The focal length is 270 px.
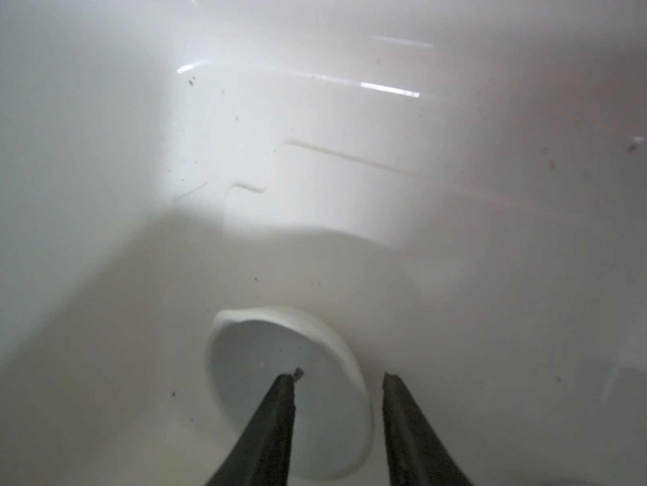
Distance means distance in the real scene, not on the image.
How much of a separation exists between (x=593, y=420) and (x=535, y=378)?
0.75 inches

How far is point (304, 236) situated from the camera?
0.105m

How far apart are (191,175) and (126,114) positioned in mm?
29

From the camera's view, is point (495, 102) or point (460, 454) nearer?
point (495, 102)

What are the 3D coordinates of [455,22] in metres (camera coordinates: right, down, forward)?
(0.036, -0.056, 0.070)

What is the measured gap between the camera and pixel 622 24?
58mm

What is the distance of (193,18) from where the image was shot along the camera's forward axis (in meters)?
0.097

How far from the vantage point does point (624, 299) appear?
2.78 inches

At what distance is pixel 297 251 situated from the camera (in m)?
0.108

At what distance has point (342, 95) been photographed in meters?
0.086

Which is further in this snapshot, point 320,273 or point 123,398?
point 123,398

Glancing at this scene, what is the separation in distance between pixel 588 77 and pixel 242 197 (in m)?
0.112

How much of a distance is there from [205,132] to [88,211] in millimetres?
51

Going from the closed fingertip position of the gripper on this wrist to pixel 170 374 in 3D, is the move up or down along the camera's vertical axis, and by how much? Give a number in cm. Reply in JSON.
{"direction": "down", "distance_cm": 2.2}

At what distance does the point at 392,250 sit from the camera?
3.67 inches

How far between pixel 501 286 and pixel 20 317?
0.162 m

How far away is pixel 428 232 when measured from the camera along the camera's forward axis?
8.7cm

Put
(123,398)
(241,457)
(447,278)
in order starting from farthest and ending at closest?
(123,398)
(447,278)
(241,457)

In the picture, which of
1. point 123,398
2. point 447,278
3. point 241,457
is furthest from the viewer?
point 123,398

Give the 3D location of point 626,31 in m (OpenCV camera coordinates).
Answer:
(0.071, -0.046, 0.058)

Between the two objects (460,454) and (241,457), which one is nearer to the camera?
(241,457)

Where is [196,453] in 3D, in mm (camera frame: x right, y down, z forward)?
(-74, 116, 168)

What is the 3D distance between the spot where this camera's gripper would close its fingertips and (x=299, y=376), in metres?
0.021

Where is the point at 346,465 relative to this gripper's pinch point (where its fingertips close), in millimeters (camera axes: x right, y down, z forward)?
(5, 30, 8)

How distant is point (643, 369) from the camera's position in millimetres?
72

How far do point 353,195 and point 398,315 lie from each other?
0.144ft

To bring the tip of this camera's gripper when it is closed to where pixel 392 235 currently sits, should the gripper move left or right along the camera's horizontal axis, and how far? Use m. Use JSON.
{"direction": "right", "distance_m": 0.019}
